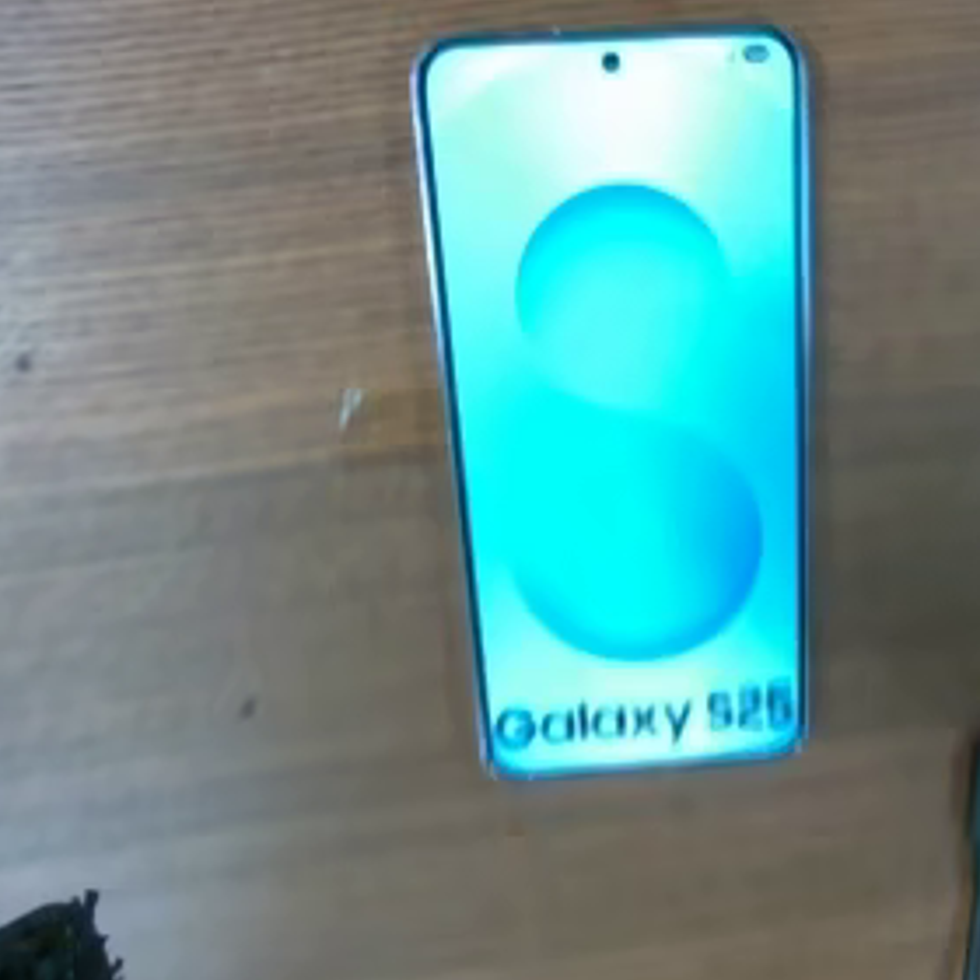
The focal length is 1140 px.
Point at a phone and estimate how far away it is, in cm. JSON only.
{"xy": [610, 138], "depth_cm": 20.5}
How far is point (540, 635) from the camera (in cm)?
23.5
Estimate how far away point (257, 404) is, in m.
0.220
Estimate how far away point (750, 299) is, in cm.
21.6
